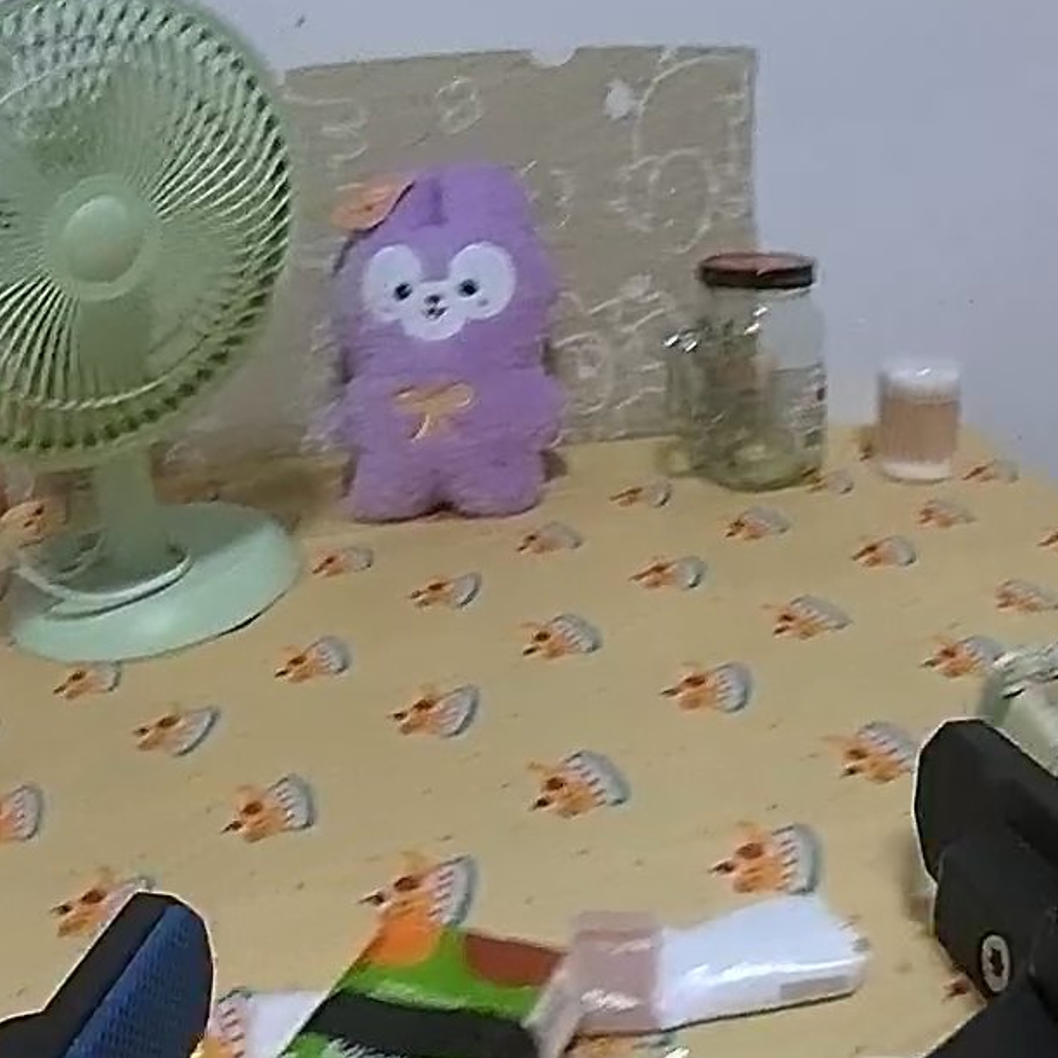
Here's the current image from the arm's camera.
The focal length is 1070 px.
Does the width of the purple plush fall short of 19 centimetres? Yep.
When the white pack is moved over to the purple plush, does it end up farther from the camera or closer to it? farther
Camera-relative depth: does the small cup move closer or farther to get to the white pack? closer
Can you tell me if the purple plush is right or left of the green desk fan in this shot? right
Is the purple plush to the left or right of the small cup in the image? left
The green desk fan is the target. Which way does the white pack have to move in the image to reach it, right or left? left
